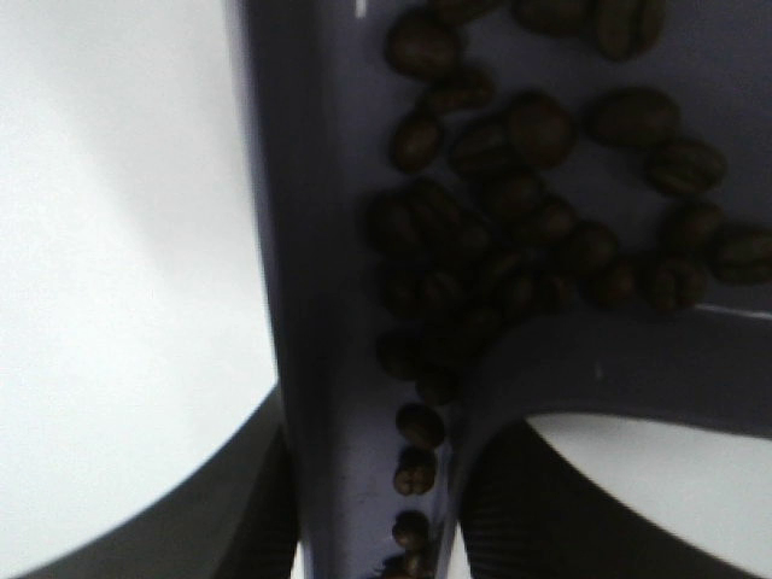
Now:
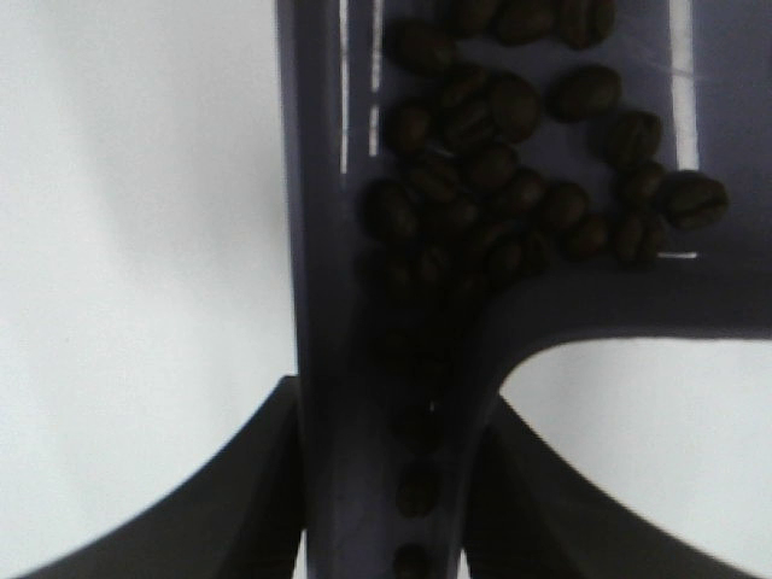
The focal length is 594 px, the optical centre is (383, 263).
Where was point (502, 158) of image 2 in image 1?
moved
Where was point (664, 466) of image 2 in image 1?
out of view
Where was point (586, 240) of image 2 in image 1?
moved
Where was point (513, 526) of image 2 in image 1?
on the gripper
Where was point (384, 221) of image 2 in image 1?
moved
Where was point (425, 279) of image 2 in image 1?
moved
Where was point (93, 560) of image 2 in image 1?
on the gripper
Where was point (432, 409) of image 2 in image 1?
moved
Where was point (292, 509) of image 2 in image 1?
on the gripper
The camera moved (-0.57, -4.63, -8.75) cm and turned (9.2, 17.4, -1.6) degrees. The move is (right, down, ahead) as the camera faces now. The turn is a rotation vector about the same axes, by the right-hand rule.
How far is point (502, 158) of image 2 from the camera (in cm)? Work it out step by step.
Match in image 1: it moved, so can't triangulate
Depth by eye ≈ 10.5 cm
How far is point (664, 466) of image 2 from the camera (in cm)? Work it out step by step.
Match in image 1: out of view, so can't triangulate
Depth by eye ≈ 19.4 cm
